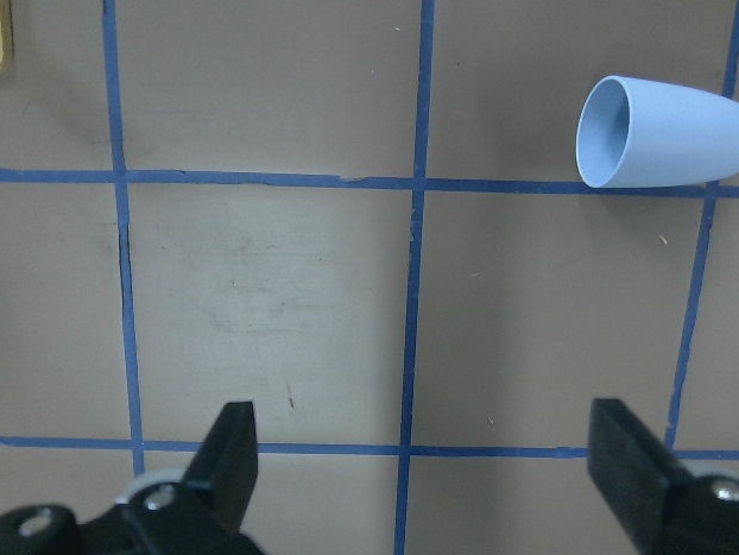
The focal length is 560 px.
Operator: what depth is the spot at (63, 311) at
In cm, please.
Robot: 47.5 cm.
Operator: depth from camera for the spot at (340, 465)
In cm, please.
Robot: 50.5 cm.
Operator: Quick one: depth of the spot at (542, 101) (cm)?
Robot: 43.4 cm.
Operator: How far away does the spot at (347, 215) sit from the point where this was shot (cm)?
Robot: 45.4 cm.
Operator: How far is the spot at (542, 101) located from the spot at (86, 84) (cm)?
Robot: 35.5 cm.
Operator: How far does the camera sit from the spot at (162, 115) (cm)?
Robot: 43.8 cm.
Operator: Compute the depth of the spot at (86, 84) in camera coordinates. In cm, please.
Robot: 43.3 cm.
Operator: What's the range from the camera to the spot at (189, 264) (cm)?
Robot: 46.5 cm.
